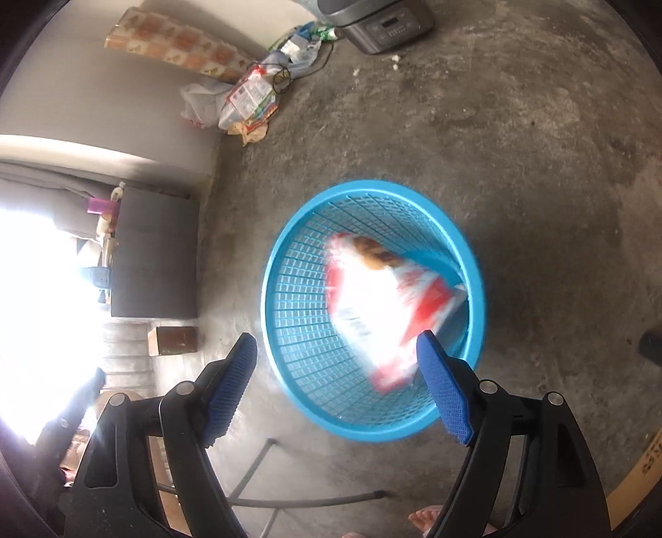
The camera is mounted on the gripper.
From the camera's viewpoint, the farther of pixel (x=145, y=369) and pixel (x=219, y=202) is pixel (x=145, y=369).
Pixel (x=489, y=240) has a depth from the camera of 346 millimeters.
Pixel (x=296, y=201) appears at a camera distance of 625 millimeters.
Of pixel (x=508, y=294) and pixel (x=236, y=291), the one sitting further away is pixel (x=236, y=291).
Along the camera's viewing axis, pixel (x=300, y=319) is 326 millimeters out.
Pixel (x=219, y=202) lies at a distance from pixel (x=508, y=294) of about 1014 millimeters.
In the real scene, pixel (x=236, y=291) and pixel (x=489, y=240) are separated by 723 millimeters, point to point.
